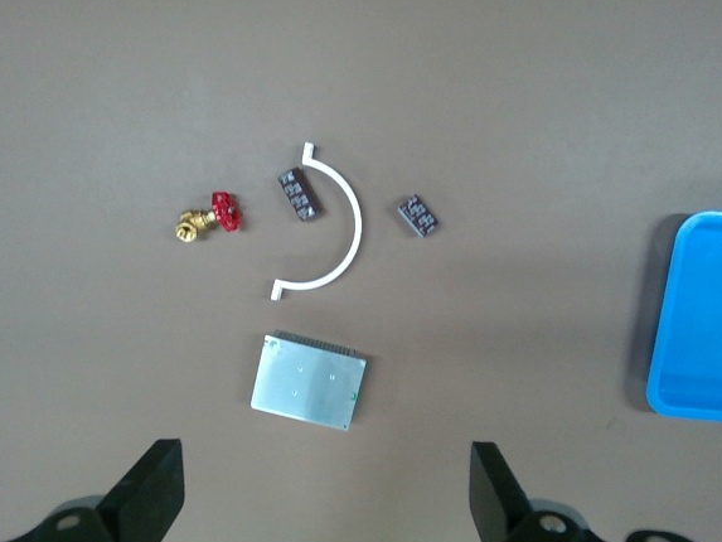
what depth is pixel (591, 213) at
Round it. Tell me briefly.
From the lens, pixel (591, 213) is about 62 cm away.
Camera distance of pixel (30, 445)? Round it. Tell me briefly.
In camera coordinates, pixel (30, 445) has a depth of 67 cm.
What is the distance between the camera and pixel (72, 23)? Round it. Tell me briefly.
The photo places pixel (72, 23) at a depth of 59 cm.
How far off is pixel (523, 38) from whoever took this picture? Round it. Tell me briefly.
Pixel (523, 38) sits 59 cm from the camera.
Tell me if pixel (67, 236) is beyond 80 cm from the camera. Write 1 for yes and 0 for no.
0
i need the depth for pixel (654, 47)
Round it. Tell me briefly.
The distance between the lens and pixel (654, 47) is 59 cm.
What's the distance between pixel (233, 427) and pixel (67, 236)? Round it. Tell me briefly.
The straight-line distance between pixel (233, 427) and pixel (67, 236) is 33 cm.
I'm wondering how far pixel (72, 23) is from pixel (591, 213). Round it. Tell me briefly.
The estimated distance from pixel (72, 23) to pixel (591, 213) is 68 cm.
